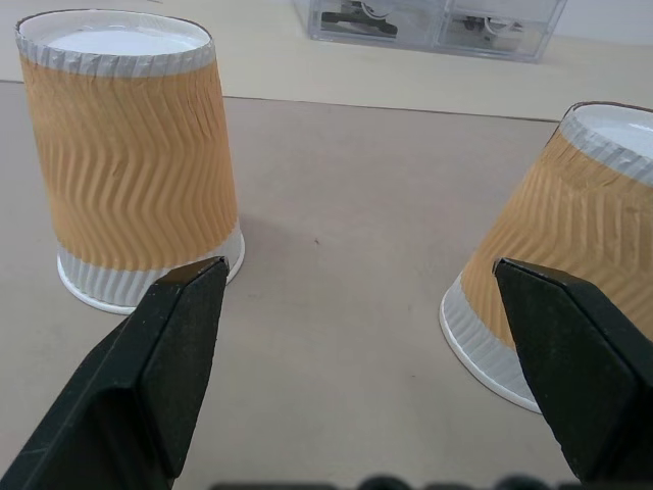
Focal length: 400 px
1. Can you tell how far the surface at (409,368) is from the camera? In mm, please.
about 157 mm
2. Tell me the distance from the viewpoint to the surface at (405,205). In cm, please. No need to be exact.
about 24 cm
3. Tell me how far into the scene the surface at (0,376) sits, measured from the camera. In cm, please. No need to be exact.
about 13 cm
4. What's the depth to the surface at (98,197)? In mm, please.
about 132 mm
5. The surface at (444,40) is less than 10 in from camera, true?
nope
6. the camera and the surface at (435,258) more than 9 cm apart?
yep
